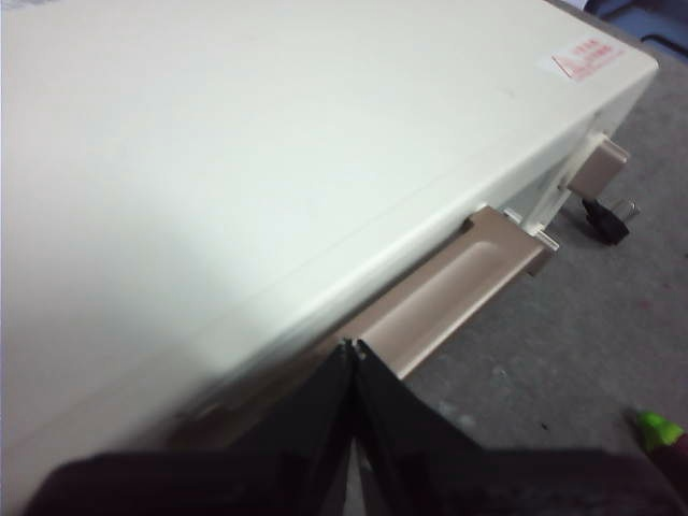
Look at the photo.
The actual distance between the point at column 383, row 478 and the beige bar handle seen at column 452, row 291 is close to 0.082 metres.
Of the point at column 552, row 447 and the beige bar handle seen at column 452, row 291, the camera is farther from the point at column 552, row 447.
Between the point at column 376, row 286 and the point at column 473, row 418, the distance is 0.218 metres.
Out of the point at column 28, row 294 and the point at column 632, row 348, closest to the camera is the point at column 28, row 294.
